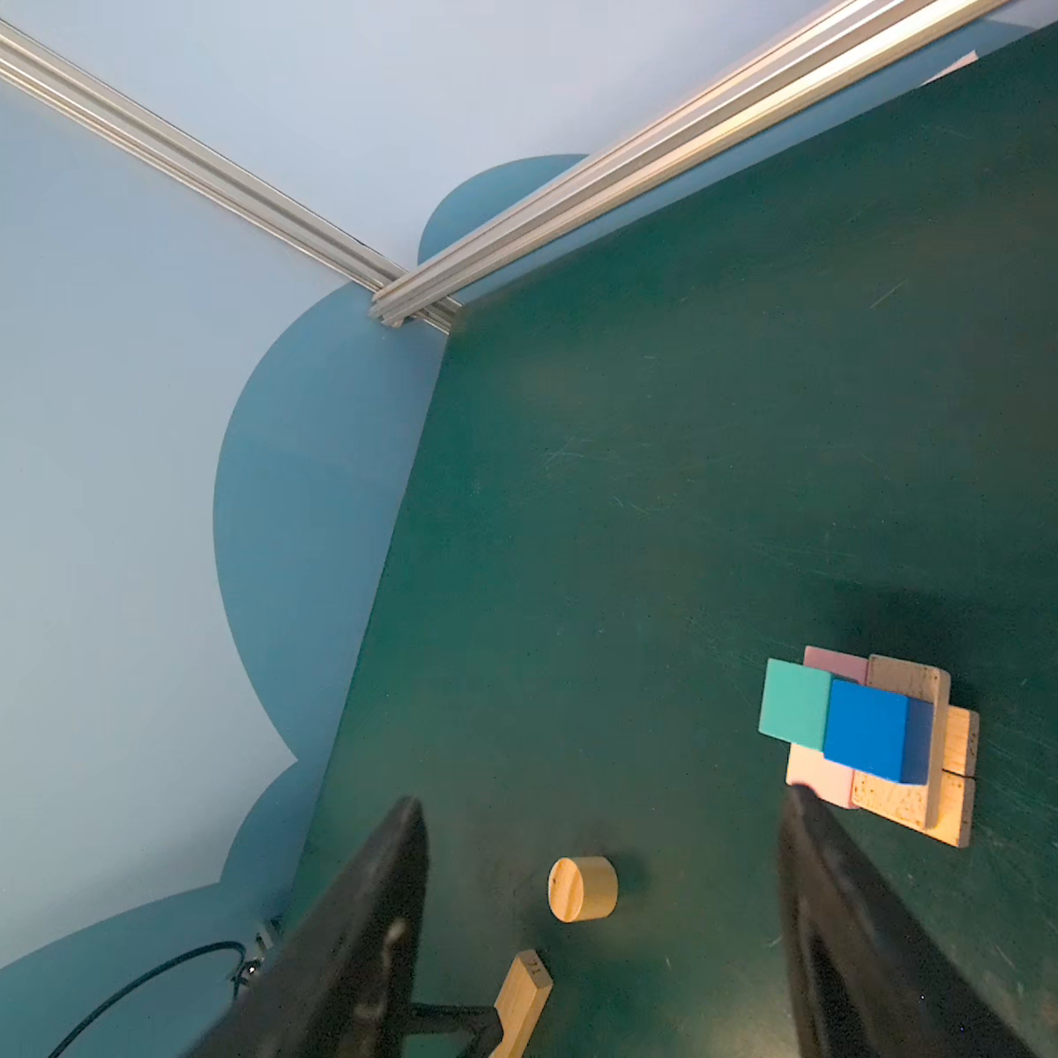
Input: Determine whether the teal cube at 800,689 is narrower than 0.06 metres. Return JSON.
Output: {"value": true}
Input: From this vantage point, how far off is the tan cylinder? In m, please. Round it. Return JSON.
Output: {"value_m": 0.34}
